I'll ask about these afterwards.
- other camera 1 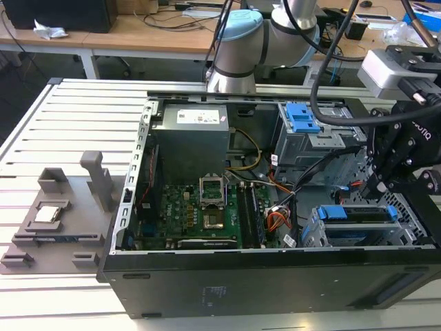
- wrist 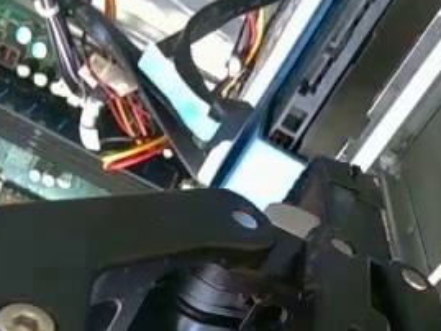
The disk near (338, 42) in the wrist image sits 18.7 centimetres from the camera.
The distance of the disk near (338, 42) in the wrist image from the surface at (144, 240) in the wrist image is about 11.1 centimetres.
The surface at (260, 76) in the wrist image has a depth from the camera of 20.1 centimetres.
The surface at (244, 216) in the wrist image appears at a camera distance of 11.7 centimetres.
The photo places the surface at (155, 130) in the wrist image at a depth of 29.4 centimetres.
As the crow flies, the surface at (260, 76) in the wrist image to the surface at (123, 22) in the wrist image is 16.9 centimetres.
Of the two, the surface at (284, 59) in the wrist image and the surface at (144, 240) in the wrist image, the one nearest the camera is the surface at (144, 240) in the wrist image.
